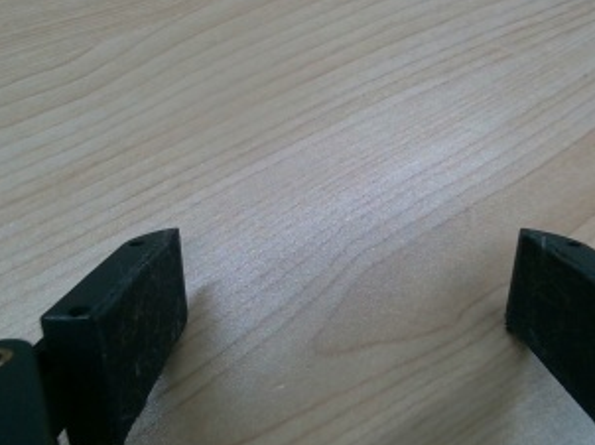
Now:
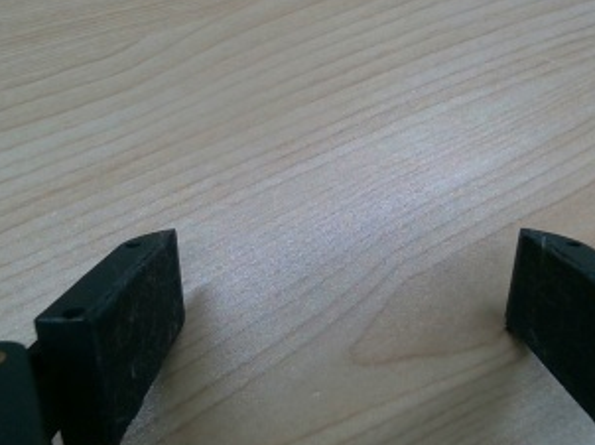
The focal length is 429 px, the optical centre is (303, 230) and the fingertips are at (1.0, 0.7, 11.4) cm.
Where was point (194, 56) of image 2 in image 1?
[150, 59]
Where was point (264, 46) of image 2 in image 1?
[221, 46]
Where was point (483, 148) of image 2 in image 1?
[439, 136]
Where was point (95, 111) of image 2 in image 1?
[51, 119]
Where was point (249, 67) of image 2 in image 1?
[205, 69]
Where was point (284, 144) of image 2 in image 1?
[243, 143]
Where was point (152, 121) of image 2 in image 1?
[110, 126]
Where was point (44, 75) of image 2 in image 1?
out of view
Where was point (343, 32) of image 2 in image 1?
[299, 29]
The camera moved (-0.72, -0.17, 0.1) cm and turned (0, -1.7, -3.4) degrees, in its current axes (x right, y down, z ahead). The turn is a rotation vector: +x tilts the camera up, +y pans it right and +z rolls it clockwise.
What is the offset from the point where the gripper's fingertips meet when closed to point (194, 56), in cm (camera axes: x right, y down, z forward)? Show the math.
In image 1: (150, 59)
Lens distortion: small
Corrected for the turn = (150, 59) rotated by (0, 1.7, 3.4) degrees = (174, 52)
Shift in x = 174 - 194 = -20 px
Pixels from centre = 174 - 303 = -129 px
Depth = (focal length * move right - pixels from centre * move ahead) / shift = (429 * (-0.72) - (-129) * 0.1) / (-20) = (-308.88 - (-12.9)) / (-20) = -295.98 / (-20) = 14.8 cm
Right of the camera = (x - centre x) * depth / focal length = (194 - 303) * 14.8 / 429 = -3.8 cm
Down from the camera = (y - centre y) * depth / focal length = (56 - 230) * 14.8 / 429 = -6.0 cm
Offset = (right, down, depth) - fingertips = (-3.8, -6.0, 14.8) - (1.0, 0.7, 11.4) = (-4.8, -6.7, 3.4) cm
Would the fingertips close on that exact spot? no
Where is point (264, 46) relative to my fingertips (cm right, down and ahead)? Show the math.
In image 1: (221, 46)
Lens distortion: small
Corrected for the turn = (221, 46) rotated by (0, 1.7, 3.4) degrees = (245, 43)
Shift in x = 245 - 264 = -19 px
Pixels from centre = 245 - 303 = -58 px
Depth = (focal length * move right - pixels from centre * move ahead) / shift = (429 * (-0.72) - (-58) * 0.1) / (-19) = (-308.88 - (-5.8)) / (-19) = -303.08 / (-19) = 16.0 cm
Right of the camera = (x - centre x) * depth / focal length = (264 - 303) * 16.0 / 429 = -1.5 cm
Down from the camera = (y - centre y) * depth / focal length = (46 - 230) * 16.0 / 429 = -6.9 cm
Offset = (right, down, depth) - fingertips = (-1.5, -6.9, 16.0) - (1.0, 0.7, 11.4) = (-2.5, -7.6, 4.6) cm
Would the fingertips close on that exact spot? no
